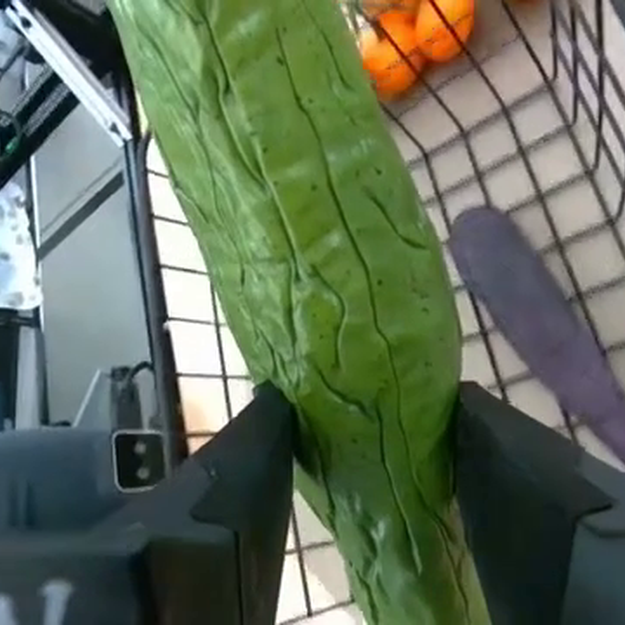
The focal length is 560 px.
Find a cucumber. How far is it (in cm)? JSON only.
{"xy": [296, 191], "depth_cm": 8.5}
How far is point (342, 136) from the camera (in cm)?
8.5
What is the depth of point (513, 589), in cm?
7.4
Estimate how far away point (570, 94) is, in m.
0.29
